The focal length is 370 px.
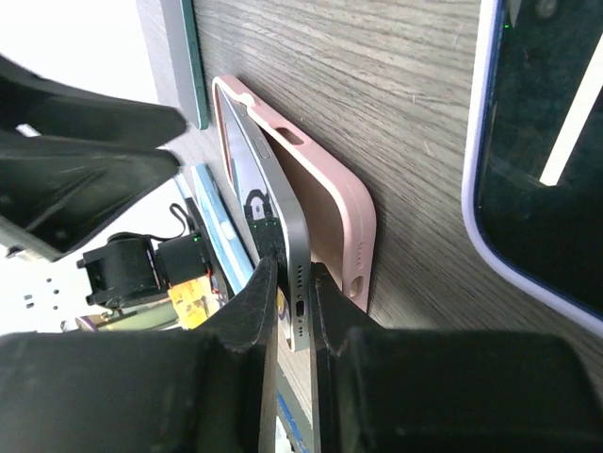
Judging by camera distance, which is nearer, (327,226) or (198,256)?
(327,226)

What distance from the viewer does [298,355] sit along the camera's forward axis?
0.270 metres

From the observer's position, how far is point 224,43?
0.211 metres

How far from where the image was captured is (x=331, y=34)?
11.5cm

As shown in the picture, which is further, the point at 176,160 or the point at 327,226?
the point at 176,160

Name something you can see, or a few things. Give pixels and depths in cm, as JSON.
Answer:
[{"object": "purple-cased phone", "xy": [537, 142], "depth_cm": 5.5}, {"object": "pink case", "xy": [344, 203], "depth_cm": 11.4}]

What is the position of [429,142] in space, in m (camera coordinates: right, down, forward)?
(0.031, -0.021, 0.091)

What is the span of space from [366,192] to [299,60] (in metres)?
0.059

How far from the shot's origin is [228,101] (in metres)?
0.180

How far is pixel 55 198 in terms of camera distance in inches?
7.34

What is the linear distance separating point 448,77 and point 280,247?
70 mm

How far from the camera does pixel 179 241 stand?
496 millimetres

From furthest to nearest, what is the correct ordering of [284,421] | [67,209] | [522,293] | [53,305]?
1. [53,305]
2. [284,421]
3. [67,209]
4. [522,293]

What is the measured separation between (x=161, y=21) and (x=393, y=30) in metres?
0.357

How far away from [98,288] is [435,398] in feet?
1.566

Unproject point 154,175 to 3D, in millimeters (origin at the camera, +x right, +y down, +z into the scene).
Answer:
(-78, -27, 193)

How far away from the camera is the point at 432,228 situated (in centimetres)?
9.9

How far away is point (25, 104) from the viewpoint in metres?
0.201
